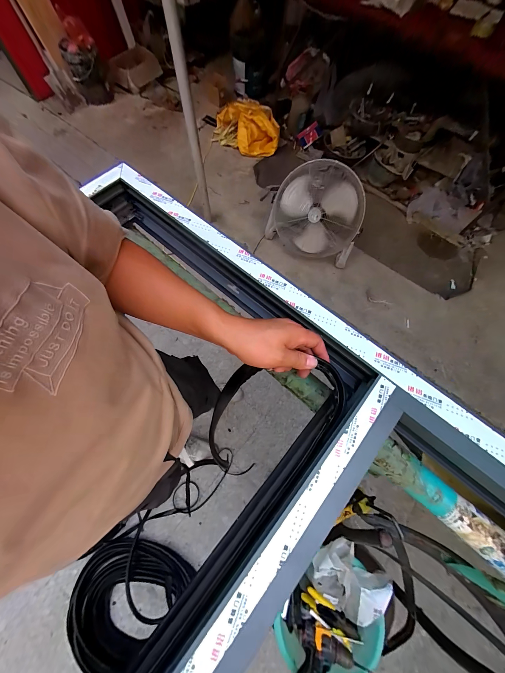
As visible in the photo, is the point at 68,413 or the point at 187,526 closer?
the point at 68,413

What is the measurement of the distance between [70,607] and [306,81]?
10.524 ft

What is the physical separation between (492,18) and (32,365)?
2757 millimetres

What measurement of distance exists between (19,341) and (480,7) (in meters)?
2.84

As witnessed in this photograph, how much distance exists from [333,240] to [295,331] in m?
1.46

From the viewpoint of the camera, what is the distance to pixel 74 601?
106.9 centimetres

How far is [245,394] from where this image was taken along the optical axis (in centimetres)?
145.7

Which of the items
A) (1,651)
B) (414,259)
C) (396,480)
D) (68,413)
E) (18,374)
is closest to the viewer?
(18,374)

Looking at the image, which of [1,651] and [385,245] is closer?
[1,651]

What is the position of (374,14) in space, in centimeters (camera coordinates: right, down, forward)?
(68.0, -178.8, 135.8)

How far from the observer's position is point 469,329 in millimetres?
1512

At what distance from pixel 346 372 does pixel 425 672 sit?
1658mm

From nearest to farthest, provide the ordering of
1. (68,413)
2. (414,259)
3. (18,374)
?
(18,374) < (68,413) < (414,259)

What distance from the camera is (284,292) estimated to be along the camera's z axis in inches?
15.34

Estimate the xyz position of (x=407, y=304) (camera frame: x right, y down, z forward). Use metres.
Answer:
(0.995, -0.206, 1.573)

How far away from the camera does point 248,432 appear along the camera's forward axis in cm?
134.1

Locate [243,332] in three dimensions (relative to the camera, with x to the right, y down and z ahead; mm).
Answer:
(-12, -5, 329)

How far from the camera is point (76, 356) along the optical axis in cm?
21.5

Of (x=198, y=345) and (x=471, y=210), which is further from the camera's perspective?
(x=471, y=210)

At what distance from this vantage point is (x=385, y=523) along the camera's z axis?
53.2 cm

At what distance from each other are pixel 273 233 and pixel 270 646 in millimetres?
2132

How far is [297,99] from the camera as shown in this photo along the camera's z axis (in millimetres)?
1796

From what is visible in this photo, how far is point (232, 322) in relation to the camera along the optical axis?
1.101 feet
